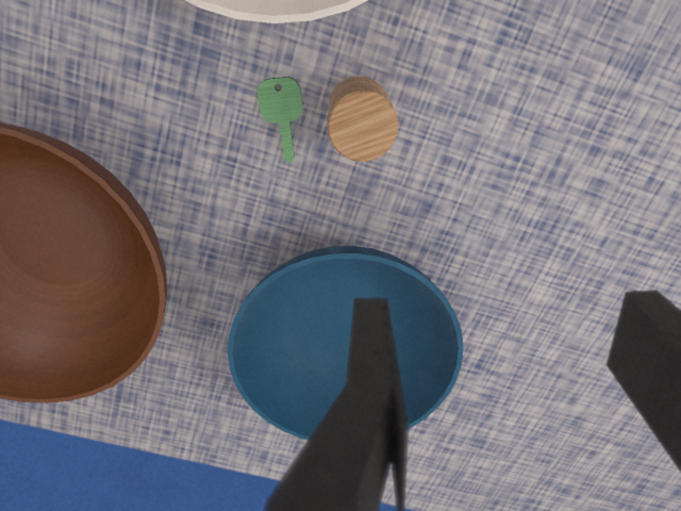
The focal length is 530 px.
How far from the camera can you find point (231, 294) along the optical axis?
0.354 meters

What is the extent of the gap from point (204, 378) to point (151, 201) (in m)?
0.137

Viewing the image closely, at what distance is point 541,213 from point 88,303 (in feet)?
0.966

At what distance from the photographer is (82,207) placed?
0.321m

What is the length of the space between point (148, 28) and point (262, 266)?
0.151 metres

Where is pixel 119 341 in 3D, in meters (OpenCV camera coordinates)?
(-0.138, 0.053, 0.332)

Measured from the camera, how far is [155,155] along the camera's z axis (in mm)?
311

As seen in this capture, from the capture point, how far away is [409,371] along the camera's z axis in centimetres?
35.5

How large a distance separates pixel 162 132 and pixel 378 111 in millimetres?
130

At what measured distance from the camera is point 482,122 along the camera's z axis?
0.305 metres

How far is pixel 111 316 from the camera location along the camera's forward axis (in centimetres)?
34.2

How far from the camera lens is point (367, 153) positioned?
0.263 metres

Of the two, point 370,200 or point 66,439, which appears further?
point 66,439

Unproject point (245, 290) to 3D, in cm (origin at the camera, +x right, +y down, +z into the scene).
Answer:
(-6.3, 2.3, 35.3)

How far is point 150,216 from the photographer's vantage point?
32.8cm

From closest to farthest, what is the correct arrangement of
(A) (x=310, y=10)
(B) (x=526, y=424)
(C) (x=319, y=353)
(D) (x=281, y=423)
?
(A) (x=310, y=10), (D) (x=281, y=423), (C) (x=319, y=353), (B) (x=526, y=424)

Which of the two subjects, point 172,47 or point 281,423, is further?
point 281,423
